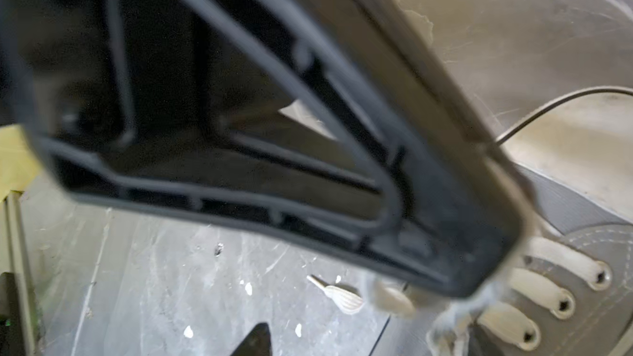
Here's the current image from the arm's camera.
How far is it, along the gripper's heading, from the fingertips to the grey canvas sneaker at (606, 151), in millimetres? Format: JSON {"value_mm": 56}
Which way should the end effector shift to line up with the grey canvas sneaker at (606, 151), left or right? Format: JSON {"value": "right"}
